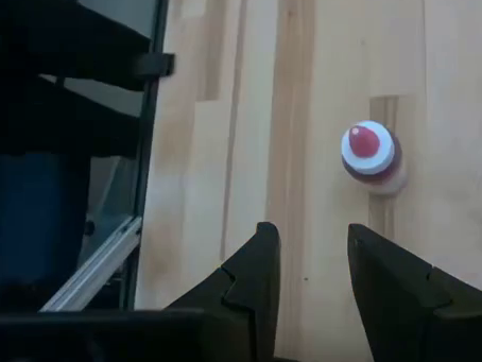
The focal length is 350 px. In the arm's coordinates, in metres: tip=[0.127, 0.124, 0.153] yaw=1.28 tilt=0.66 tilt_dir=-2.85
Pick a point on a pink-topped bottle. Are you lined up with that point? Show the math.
Pink-topped bottle: pixel (373, 162)
Going straight down, the gripper lands at: (381, 238)
Gap right in the picture ~ 0.010 m (as if seen from straight overhead; perspective puts the point's pixel left of the landing spot)
Gap up in the picture ~ 0.037 m
Picture right, in the arm's axes = (cos(yaw), sin(yaw)) = (cos(1.28), sin(1.28)) = (0.287, 0.958)
Picture up, in the arm's axes = (-sin(yaw), cos(yaw)) = (-0.958, 0.287)
Move = gap right * picture right + gap up * picture up = 0.010 * (0.287, 0.958) + 0.037 * (-0.958, 0.287) = (-0.033, 0.020) m
New position = tip + move = (0.127, 0.124) + (-0.033, 0.020) = (0.094, 0.144) m
Length of the move = sqrt((-0.033)**2 + 0.020**2) = 0.039 m
Lined up (within 0.02 m)? 0.039 >= 0.02, so no
